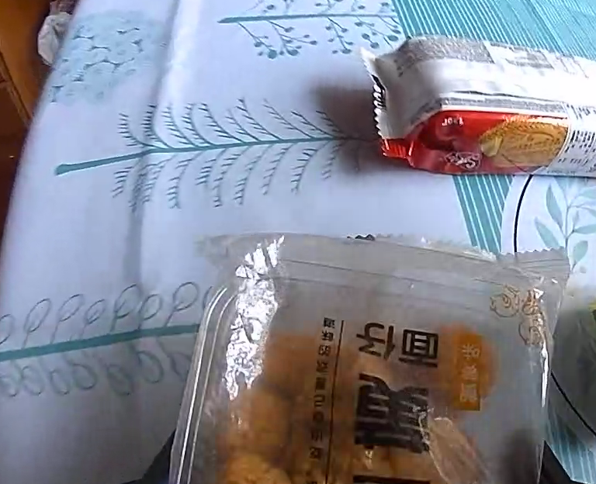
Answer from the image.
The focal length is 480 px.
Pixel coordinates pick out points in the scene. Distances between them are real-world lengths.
Operator: distance between the spot at (506, 137) and the spot at (280, 438)?
Robot: 156 mm
Operator: The spot at (469, 205) is further than the spot at (107, 282) by how much?
Robot: 29 mm
Operator: So how far away from us is the spot at (280, 438) in this picture?
Robot: 95 mm
Operator: Judging from the image, how far is the spot at (410, 441) from the spot at (141, 247)?
Robot: 132 mm
Operator: I'd like the distance from the camera to the spot at (506, 137).
Robot: 187 mm
Operator: camera to the spot at (361, 12) distance pls
Robot: 271 mm
Operator: Ranking the spot at (141, 247) and the spot at (410, 441) by distance from the camera, which comes out farther?
Robot: The spot at (141, 247)
